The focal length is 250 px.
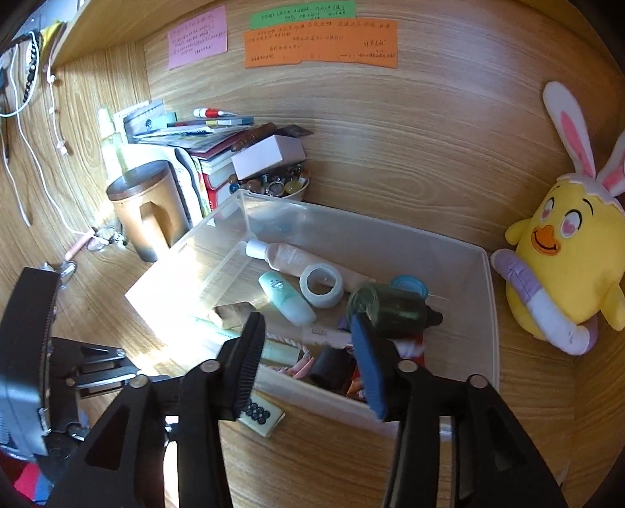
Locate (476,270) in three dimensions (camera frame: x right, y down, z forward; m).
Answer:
(0.147, 0.014, 0.185)

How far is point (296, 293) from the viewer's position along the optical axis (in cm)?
22.6

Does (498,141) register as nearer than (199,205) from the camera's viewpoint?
Yes

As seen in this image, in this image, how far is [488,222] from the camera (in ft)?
0.883

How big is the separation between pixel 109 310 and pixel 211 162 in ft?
0.749

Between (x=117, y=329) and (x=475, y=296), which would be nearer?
(x=475, y=296)

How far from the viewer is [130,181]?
220 mm

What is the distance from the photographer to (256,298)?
24.3 cm

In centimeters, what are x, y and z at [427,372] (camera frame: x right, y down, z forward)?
(4.0, 4.1, 7.2)

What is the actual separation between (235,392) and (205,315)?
18.2 centimetres

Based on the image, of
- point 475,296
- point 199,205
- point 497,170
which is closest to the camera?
point 475,296

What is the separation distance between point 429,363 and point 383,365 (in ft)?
0.463

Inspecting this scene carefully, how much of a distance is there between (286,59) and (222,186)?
19.6 cm

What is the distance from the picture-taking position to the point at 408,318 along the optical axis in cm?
16.9

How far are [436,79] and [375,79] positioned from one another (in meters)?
0.071

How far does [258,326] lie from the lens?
0.339 ft

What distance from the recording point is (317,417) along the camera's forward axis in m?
0.157

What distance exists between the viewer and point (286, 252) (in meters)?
0.266

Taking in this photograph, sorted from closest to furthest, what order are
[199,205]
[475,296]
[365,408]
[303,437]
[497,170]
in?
1. [365,408]
2. [303,437]
3. [475,296]
4. [497,170]
5. [199,205]

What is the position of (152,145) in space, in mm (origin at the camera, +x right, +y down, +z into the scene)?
(-201, -139, 242)

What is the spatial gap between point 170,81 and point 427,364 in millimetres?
571

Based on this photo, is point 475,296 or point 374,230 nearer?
point 475,296

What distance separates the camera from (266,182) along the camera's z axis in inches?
11.93
